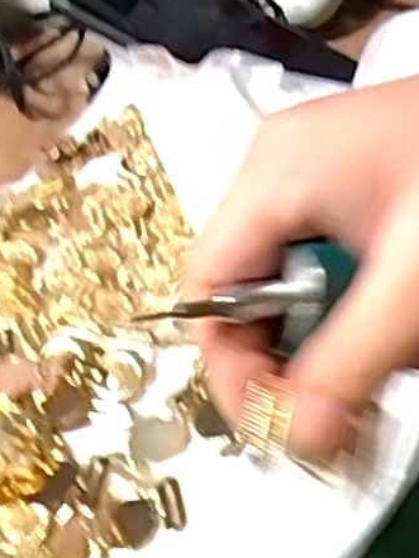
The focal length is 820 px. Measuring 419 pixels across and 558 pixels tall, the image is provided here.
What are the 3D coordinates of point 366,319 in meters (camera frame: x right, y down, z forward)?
(0.033, 0.009, 0.173)

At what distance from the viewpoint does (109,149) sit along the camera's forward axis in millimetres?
428

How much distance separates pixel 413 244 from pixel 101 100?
0.334 metres

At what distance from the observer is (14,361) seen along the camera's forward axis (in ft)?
1.089

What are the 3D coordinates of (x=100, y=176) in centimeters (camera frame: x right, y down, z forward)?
(-5.5, -5.2, 41.8)

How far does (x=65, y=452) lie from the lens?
30.6 cm

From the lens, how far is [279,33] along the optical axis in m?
0.468

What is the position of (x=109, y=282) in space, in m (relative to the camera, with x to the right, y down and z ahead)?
(-0.043, 0.001, 0.360)

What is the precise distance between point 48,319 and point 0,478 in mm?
71

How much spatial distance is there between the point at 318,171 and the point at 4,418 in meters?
0.189

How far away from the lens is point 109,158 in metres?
0.421

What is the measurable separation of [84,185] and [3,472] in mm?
168

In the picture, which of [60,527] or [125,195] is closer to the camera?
[60,527]

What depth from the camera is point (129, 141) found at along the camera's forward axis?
0.421 metres

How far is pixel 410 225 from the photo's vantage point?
0.543ft

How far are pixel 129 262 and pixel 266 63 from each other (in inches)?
4.52

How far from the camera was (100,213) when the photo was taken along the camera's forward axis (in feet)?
1.297

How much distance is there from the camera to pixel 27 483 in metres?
0.298
